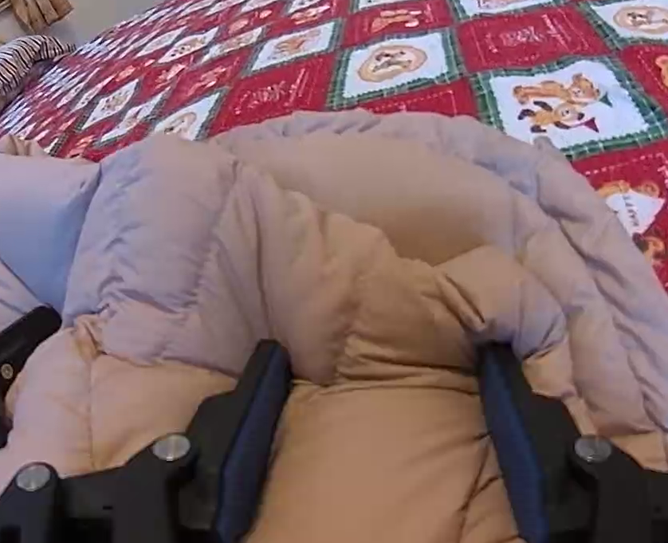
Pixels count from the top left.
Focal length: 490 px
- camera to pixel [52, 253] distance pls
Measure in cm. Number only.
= 15.3
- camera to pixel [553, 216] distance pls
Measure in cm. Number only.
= 12.5
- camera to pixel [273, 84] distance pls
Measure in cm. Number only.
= 37.4
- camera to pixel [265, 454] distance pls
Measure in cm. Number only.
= 9.5
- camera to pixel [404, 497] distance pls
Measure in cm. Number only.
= 8.5
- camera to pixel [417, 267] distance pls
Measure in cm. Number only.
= 11.6
